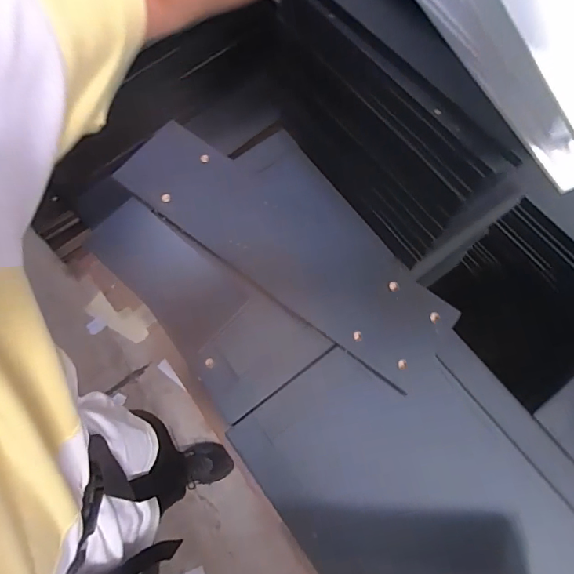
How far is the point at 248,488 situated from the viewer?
1337mm

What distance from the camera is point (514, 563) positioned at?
574 millimetres

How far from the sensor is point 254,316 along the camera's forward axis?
0.744m

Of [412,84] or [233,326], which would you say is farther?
[233,326]

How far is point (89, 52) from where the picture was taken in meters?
0.254

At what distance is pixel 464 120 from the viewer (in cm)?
50.0

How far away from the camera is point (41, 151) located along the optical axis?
0.257 m

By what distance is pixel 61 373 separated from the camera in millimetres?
353

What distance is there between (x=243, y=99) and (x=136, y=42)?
0.983m

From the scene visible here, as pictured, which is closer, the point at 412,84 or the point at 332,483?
the point at 412,84

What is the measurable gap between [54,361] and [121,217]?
21.40 inches

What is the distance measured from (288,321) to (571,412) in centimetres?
45.2

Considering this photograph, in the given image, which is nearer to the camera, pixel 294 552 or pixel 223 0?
pixel 223 0

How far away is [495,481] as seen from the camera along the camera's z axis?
2.065 ft

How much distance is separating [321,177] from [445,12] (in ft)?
1.179

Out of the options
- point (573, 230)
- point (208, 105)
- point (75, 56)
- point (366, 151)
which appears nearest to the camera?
point (75, 56)

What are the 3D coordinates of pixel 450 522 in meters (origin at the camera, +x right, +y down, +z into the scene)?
(0.228, 0.329, 0.620)

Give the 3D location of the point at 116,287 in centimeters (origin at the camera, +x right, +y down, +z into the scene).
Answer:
(-56.2, 0.1, 146.1)

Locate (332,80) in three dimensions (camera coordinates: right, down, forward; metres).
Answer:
(0.066, -0.304, 0.653)

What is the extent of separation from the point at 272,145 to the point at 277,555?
1070 mm

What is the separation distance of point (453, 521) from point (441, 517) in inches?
0.62

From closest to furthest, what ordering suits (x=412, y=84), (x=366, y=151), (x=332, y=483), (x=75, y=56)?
(x=75, y=56), (x=412, y=84), (x=332, y=483), (x=366, y=151)

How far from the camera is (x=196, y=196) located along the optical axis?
81.3 centimetres
